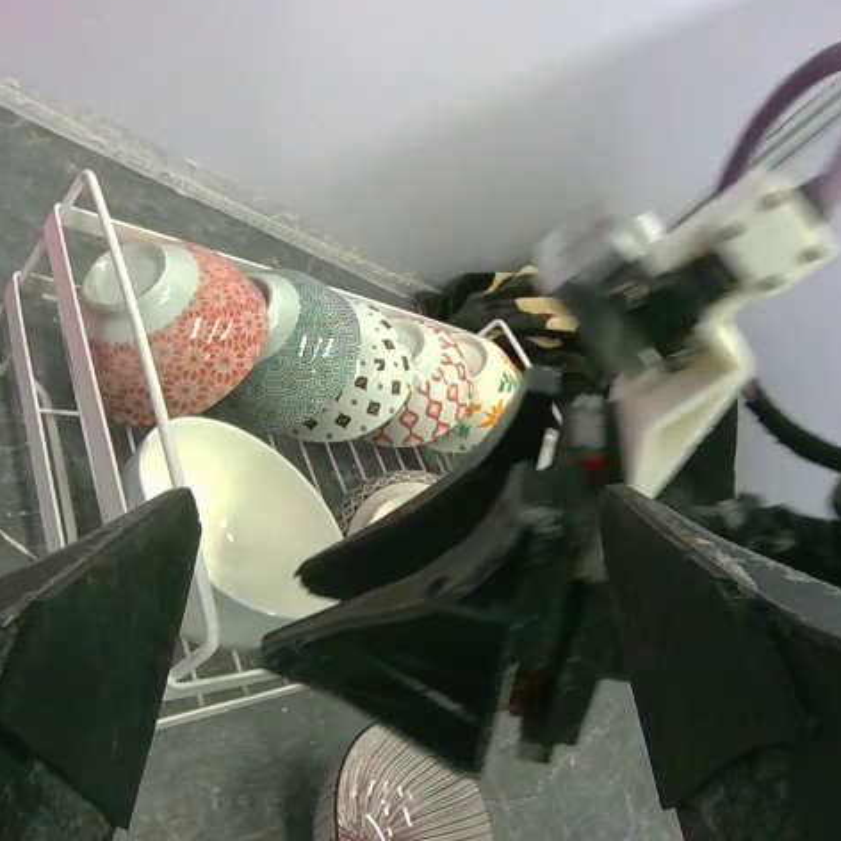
To bring the tool in line with the dish rack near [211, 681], nudge it left.
To bring the tool in line with the bowl near [266, 519], nudge it left.
From the viewpoint of this photo, the dish rack is 13.9 inches away.
